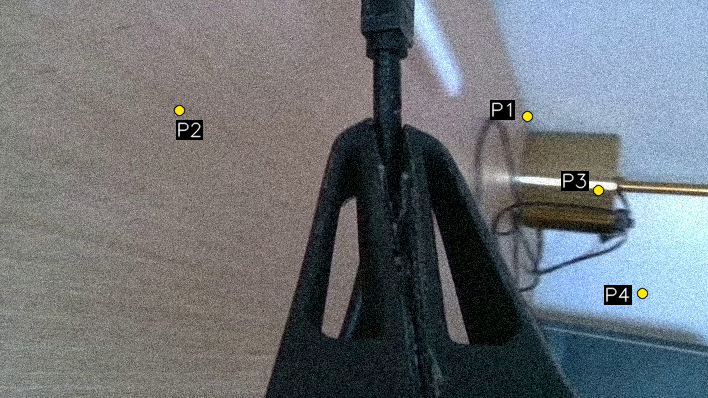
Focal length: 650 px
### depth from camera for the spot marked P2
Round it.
0.16 m

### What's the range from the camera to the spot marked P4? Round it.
0.83 m

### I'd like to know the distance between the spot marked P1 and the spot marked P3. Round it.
0.11 m

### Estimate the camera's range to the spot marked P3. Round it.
0.72 m

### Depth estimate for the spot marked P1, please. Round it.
0.72 m

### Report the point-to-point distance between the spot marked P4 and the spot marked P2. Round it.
0.80 m

